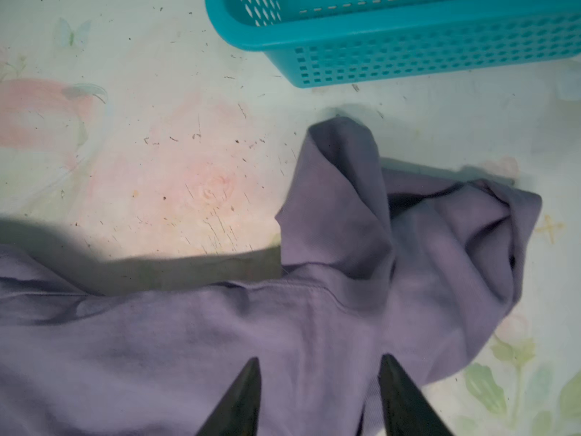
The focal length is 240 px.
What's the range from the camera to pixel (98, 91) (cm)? It's roughly 30.0 cm from the lens.
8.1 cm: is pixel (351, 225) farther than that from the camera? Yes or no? Yes.
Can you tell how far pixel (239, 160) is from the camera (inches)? Looks like 10.4 in.
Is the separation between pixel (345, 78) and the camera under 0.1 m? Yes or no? No.
